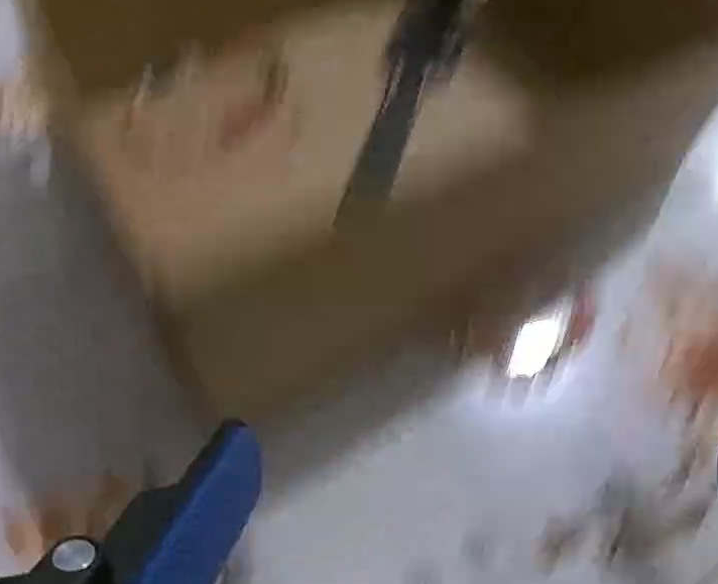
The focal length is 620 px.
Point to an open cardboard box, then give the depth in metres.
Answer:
(382, 315), 0.219 metres

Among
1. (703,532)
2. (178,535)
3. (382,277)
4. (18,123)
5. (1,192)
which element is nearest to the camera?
(178,535)

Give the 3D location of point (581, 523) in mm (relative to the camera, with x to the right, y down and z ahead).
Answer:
(83, 92, 219)

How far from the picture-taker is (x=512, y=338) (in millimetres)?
263

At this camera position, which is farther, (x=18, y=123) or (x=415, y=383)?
(x=18, y=123)

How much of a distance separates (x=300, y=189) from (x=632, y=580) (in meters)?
0.228

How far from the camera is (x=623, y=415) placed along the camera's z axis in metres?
0.245

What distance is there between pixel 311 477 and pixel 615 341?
148 mm

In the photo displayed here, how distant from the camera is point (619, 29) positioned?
312 mm

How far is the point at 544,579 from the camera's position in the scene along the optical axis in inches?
8.13

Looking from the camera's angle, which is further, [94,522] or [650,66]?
[650,66]

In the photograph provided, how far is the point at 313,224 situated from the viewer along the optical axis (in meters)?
0.146

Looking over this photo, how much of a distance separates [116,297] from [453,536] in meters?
0.171

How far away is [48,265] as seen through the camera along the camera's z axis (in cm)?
26.4

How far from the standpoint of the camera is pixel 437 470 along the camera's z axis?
0.230 m

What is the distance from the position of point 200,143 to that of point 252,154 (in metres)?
0.029

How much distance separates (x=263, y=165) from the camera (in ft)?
0.991

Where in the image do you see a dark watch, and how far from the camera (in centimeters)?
(405, 93), 33.8 centimeters

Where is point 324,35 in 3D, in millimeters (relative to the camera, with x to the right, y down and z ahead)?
(-26, -158, 365)
